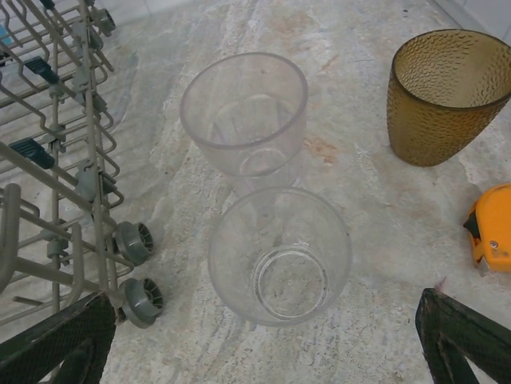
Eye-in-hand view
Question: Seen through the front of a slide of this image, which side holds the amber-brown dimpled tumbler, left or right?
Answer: right

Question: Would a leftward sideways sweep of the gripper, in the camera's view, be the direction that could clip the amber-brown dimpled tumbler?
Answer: no

